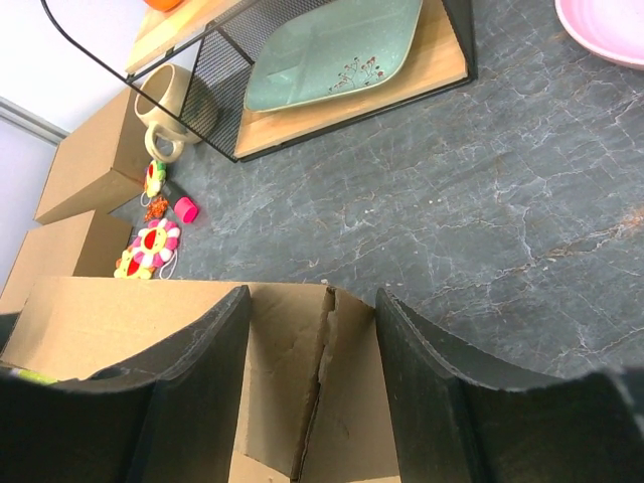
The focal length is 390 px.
Prompt: In the camera image, which side of the pink plate at x=607, y=25 is the gripper on: left or right?
Response: left

Prompt: Direction check: does moving the pink plate at x=607, y=25 to the paper box at x=314, y=422 mean going left or right in the image?
Response: left

Prompt: To reach the paper box at x=314, y=422, which vertical direction in the picture must the pink plate at x=607, y=25 travel?
Response: down

Prompt: Measured from the camera, is the pink plate at x=607, y=25 closer or farther than the paper box at x=314, y=422?
Response: farther

